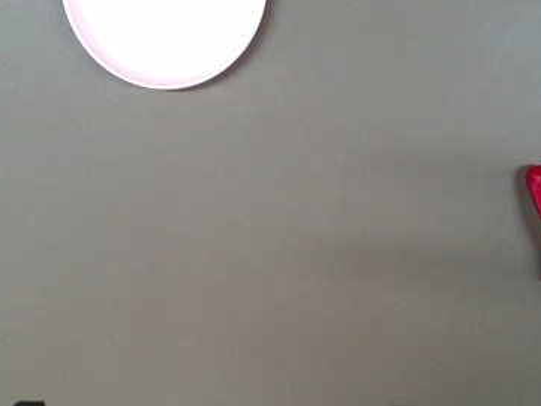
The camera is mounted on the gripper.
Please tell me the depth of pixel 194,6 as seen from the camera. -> The camera is 0.570 meters from pixel 194,6.
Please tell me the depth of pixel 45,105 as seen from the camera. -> The camera is 0.606 meters from pixel 45,105.
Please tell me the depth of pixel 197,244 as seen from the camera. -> The camera is 0.635 meters from pixel 197,244.
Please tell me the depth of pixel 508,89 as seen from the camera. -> The camera is 0.590 meters from pixel 508,89.
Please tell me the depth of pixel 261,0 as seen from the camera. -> The camera is 0.555 meters from pixel 261,0.
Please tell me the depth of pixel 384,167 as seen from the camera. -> The camera is 0.611 meters from pixel 384,167.
